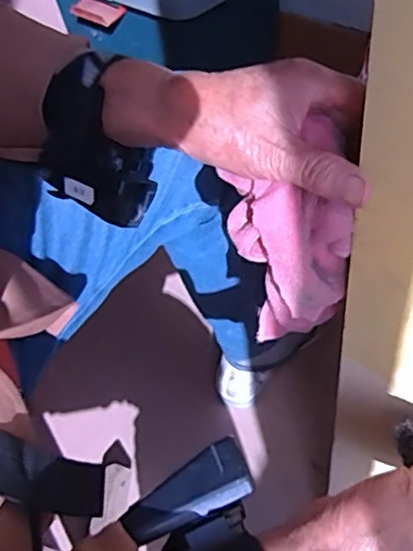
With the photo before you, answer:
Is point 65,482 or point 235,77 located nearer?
point 235,77

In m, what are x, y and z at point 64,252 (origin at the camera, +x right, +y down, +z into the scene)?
(-0.116, -0.021, 0.501)

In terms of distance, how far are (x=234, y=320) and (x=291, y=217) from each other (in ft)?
1.436

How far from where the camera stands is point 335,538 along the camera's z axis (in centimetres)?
29.3

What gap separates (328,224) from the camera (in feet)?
1.005

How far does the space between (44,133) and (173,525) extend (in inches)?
8.50

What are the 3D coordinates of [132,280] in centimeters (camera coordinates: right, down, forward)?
(-11.8, 0.4, 99.3)

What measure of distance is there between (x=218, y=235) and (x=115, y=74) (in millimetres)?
338

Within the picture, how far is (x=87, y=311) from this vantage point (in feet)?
1.702

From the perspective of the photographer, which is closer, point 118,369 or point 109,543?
point 109,543

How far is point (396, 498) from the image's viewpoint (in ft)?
0.980

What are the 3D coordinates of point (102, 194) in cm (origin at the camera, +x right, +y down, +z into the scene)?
(-5.9, -4.7, 34.3)

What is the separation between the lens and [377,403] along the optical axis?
0.412 metres

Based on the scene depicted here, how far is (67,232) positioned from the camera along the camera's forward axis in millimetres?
501

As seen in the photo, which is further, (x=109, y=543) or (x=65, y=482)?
(x=65, y=482)

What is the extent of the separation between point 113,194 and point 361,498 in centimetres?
20.5

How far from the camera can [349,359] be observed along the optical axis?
0.392m

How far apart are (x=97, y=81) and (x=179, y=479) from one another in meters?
0.209

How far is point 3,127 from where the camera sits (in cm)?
33.9

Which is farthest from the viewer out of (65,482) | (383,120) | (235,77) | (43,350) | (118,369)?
(118,369)

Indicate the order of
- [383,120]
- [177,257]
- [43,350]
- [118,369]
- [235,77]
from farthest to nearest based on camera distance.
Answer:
[118,369] > [177,257] > [43,350] > [235,77] > [383,120]

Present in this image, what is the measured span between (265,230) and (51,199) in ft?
0.807

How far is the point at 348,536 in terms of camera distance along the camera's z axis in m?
0.292
